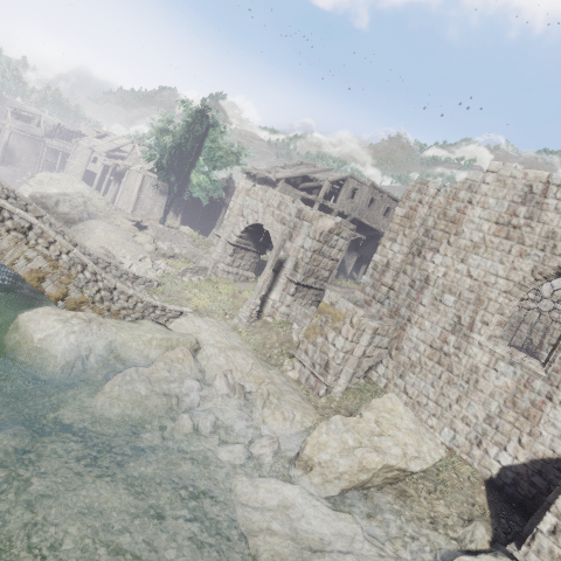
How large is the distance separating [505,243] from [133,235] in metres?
24.5

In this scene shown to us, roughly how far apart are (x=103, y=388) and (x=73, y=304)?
13.8 ft

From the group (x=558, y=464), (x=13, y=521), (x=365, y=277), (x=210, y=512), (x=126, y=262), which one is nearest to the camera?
(x=13, y=521)

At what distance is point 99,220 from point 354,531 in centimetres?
2721

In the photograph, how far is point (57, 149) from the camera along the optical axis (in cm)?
6010

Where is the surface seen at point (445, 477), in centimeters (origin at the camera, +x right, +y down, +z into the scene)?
(513, 618, 1206)

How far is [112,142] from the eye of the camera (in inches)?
2112

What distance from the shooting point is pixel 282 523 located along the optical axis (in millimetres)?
8689

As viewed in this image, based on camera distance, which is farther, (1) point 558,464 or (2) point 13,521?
(1) point 558,464

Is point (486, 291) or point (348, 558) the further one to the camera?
point (486, 291)

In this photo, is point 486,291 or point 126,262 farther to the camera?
point 126,262

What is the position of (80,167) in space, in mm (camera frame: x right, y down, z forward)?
(-28608, -16040, 51395)

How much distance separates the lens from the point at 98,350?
1282 centimetres

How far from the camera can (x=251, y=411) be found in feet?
41.5

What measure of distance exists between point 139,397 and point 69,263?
18.1 feet

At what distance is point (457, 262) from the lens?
14.6m

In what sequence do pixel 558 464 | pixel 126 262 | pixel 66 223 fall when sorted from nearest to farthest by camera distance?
pixel 558 464 < pixel 126 262 < pixel 66 223

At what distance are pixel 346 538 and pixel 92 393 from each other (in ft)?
27.0

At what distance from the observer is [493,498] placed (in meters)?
11.6

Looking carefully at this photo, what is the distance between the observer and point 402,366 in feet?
50.0

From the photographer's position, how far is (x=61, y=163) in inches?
2480

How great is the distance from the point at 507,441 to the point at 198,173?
1343 inches

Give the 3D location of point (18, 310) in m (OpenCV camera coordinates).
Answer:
(-10.55, 1.19, 14.25)
